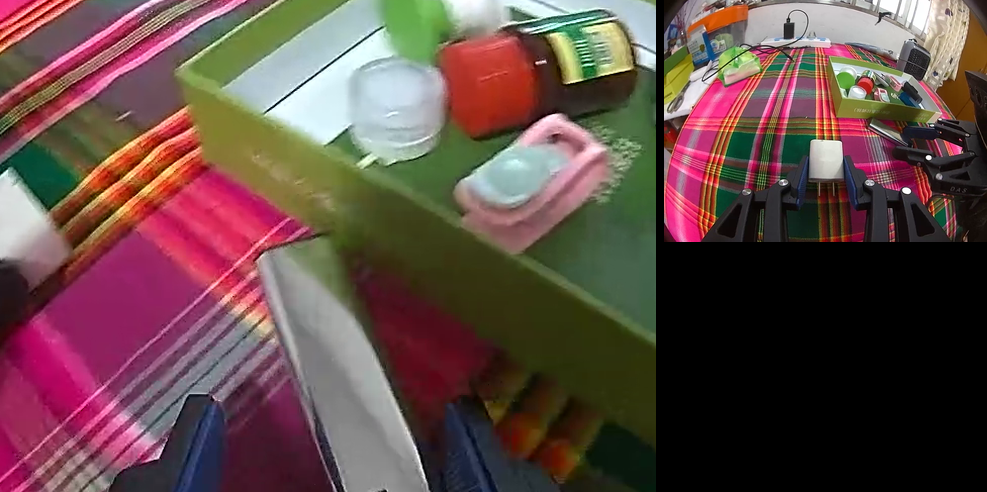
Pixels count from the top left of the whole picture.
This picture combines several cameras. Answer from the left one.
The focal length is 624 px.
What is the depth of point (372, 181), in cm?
12.8
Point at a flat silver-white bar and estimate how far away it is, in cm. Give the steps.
Location: (353, 387)
Endpoints: (304, 410), (389, 377)
Span in pixels = √((389 - 304)² + (410 - 377)²) = 91 px
True span ≈ 1.8 cm
Depth = focal length × true span / span in pixels = 624 × 1.8 / 91 = 12.3 cm
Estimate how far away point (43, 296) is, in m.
0.158
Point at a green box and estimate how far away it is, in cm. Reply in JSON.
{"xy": [534, 327], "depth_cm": 12.3}
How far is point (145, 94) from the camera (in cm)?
20.6
